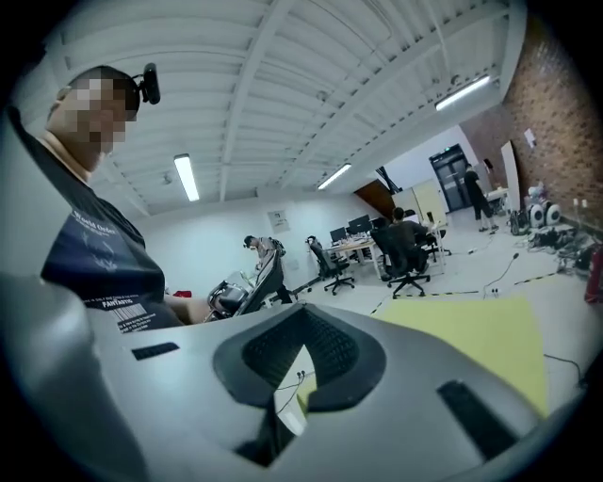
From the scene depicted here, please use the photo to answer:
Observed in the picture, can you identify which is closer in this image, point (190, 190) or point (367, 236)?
point (190, 190)

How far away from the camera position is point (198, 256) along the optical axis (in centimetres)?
266.1

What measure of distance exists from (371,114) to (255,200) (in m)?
3.23

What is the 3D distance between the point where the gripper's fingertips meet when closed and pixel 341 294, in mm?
2768

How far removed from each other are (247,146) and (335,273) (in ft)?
9.27

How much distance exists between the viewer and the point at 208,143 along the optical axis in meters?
1.62

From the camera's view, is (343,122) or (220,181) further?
(220,181)

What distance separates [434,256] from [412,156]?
5322mm

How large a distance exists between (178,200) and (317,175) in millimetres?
3683

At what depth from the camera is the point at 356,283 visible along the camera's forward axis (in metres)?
2.78

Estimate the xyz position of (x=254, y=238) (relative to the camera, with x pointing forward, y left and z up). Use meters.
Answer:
(2.766, 0.958, -0.010)

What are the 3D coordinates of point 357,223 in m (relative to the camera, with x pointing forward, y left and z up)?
(3.415, -1.376, 0.365)

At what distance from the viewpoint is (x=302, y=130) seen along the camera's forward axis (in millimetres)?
2066

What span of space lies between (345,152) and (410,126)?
160.8cm

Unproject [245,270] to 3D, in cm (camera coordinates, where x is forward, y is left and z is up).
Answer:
(310.1, 131.7, -75.1)

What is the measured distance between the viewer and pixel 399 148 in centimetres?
281.9

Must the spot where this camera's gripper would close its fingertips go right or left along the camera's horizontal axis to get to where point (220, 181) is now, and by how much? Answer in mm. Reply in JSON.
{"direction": "left", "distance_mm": 1748}

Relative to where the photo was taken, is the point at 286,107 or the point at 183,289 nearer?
the point at 286,107

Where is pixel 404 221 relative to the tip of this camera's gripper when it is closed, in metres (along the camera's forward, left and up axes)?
(1.581, -1.396, 0.277)

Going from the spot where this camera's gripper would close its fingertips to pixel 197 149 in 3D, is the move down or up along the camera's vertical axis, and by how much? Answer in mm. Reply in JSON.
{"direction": "up", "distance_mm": 1373}

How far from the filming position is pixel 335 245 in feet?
13.28

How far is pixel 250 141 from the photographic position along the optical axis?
195.8cm

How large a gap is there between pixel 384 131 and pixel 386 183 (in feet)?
11.59

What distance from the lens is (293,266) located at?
362.1 centimetres

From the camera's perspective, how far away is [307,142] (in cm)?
243.8

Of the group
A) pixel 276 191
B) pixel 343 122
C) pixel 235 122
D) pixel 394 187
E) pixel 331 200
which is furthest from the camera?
pixel 394 187

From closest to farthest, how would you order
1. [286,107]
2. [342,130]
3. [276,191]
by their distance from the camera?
[286,107] < [342,130] < [276,191]
